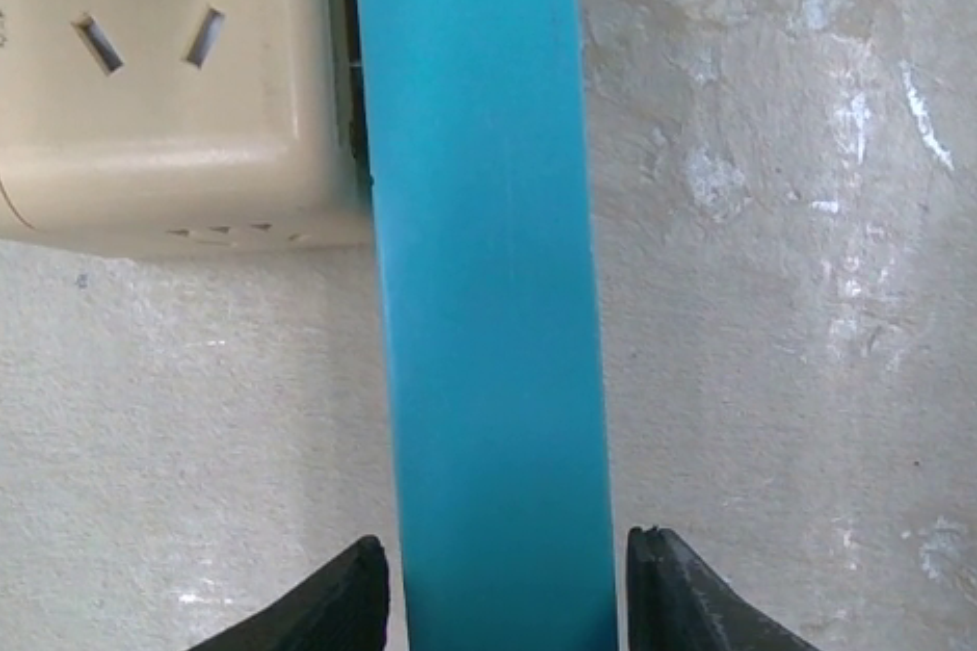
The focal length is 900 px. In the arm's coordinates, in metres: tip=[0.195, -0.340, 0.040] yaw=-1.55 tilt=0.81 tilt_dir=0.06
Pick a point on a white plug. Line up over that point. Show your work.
White plug: pixel (127, 100)
Going straight down, the gripper lands at: (519, 545)
Error right in the image ≈ -0.049 m
Error up in the image ≈ 0.063 m
Image right, in the arm's axes = (cos(yaw), sin(yaw)) = (cos(-1.55), sin(-1.55)) = (0.021, -1.000)
Image up, in the arm's axes = (-sin(yaw), cos(yaw)) = (1.000, 0.021)
Move = error right · image right + error up · image up = -0.049 · (0.021, -1.000) + 0.063 · (1.000, 0.021) = (0.062, 0.050) m
Target = tip + move = (0.195, -0.340) + (0.062, 0.050) = (0.257, -0.290) m
Distance to move = √(0.062² + 0.050²) = 0.080 m
Lined up before moving (within 0.02 m)? 0.080 ≥ 0.02, so no
